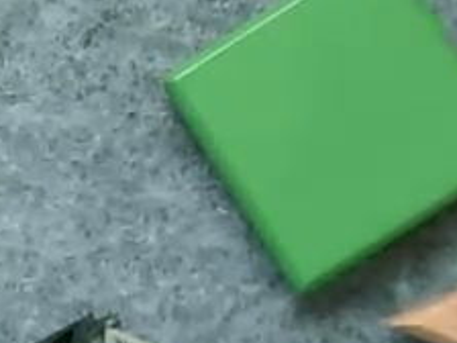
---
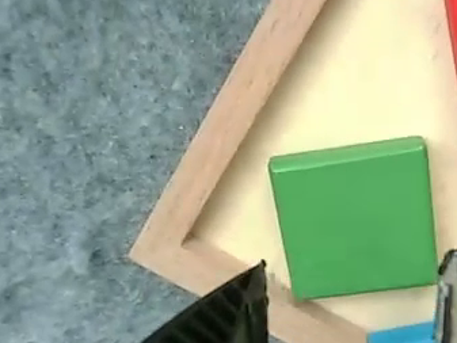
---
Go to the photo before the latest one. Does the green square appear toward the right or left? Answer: Right.
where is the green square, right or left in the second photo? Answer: Right.
